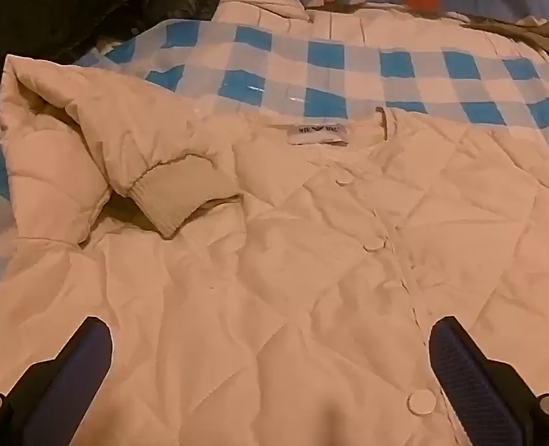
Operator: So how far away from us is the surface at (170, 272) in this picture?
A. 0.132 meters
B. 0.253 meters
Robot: B
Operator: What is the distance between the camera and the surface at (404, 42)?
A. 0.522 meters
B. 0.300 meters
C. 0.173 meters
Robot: A
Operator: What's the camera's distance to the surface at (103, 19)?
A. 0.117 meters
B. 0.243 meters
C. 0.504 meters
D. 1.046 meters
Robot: C
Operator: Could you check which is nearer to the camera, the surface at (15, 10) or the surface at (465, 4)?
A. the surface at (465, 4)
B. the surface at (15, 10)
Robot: B
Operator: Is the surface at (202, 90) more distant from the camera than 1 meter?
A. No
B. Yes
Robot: A
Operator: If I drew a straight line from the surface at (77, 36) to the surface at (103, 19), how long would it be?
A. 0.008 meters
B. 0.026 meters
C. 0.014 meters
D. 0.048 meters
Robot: D
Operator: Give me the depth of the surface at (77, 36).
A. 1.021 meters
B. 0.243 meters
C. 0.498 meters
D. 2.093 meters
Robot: C
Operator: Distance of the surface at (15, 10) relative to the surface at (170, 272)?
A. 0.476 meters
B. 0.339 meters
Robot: A
